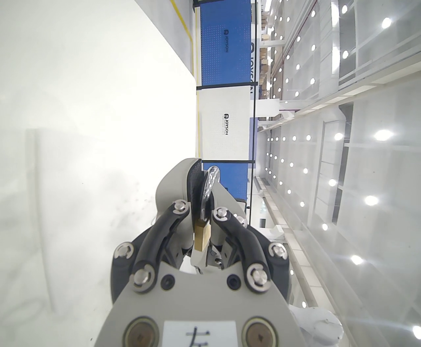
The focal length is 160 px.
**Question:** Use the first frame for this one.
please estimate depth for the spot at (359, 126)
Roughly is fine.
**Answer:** 12 ft

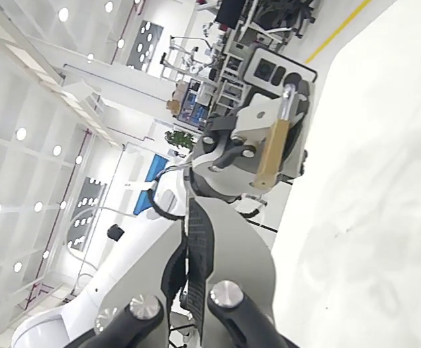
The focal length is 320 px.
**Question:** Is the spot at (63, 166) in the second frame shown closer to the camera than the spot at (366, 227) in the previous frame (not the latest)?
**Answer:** no

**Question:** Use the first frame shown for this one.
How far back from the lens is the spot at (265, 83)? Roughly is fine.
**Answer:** 20 ft

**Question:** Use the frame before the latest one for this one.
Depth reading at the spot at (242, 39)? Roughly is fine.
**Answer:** 8 ft

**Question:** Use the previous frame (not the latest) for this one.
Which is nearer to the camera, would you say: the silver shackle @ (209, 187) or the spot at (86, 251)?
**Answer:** the silver shackle @ (209, 187)

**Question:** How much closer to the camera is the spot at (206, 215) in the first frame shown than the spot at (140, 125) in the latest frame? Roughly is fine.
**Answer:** 20 ft

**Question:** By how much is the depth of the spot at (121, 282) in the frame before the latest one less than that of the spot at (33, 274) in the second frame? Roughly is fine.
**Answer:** 18 ft

